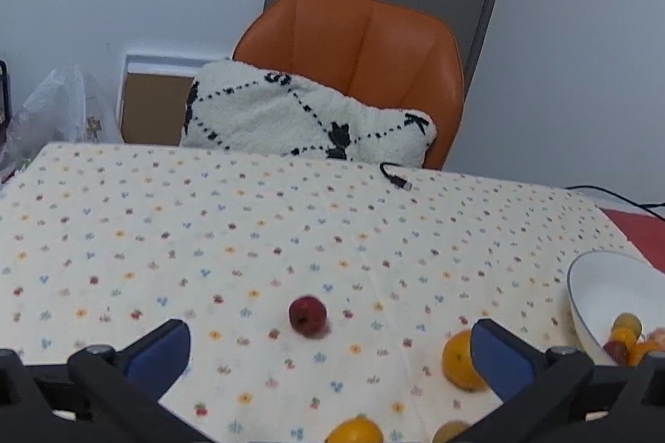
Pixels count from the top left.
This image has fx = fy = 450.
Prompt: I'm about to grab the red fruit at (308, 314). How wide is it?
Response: 2.4 centimeters

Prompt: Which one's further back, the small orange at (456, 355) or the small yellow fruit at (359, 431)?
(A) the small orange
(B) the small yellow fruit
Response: (A)

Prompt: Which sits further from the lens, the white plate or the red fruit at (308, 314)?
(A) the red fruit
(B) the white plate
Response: (B)

